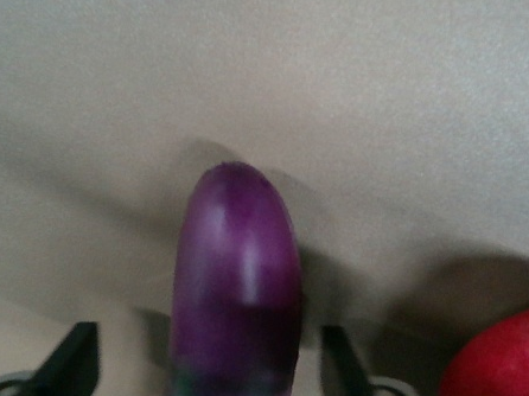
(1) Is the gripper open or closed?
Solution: The gripper is open, with its two fingers spread apart.
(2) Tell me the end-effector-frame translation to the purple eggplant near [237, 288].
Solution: 1.0 cm right, then 3.8 cm up, then 3.9 cm back.
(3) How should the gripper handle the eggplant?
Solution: Grip gently to avoid bruising it.
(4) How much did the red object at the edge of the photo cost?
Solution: The photo can't show what the red object cost, so I can't tell.
